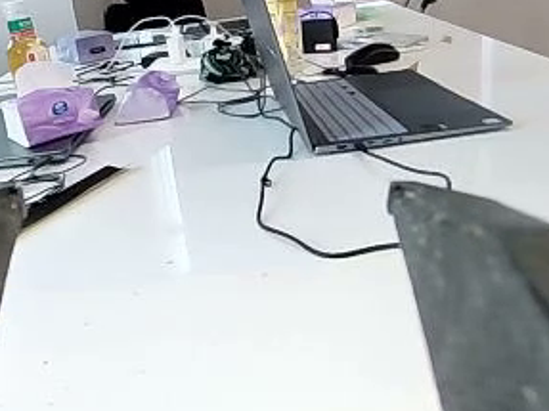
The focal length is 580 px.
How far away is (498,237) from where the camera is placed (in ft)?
0.248

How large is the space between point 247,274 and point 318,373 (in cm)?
12.2

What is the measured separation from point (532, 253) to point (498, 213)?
10mm

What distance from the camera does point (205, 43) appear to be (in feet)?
3.564

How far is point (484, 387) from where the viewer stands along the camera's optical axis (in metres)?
0.077

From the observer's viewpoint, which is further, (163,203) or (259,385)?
(163,203)

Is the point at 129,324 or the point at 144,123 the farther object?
the point at 144,123

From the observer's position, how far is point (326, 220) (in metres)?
0.531

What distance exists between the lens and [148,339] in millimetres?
404

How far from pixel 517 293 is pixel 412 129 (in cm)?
64.2

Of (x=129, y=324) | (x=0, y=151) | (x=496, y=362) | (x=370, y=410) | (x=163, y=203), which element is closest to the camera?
(x=496, y=362)

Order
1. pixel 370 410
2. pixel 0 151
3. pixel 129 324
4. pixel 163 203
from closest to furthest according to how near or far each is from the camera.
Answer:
pixel 370 410 → pixel 129 324 → pixel 163 203 → pixel 0 151

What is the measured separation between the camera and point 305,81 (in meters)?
0.944

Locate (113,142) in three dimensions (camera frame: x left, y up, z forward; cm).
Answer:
(22.7, 8.9, 79.6)

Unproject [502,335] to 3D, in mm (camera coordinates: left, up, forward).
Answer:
(-27, -15, 73)

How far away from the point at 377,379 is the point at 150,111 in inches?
24.37

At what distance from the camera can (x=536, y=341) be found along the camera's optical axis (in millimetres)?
66

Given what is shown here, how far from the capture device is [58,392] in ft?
1.192

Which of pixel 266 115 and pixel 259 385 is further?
pixel 266 115

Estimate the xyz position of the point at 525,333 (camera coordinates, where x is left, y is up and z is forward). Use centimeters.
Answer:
(-2.8, -1.4, 6.8)

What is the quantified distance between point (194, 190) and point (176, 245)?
116mm

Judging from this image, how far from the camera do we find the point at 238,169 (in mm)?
663

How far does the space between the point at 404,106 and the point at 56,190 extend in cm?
44.9
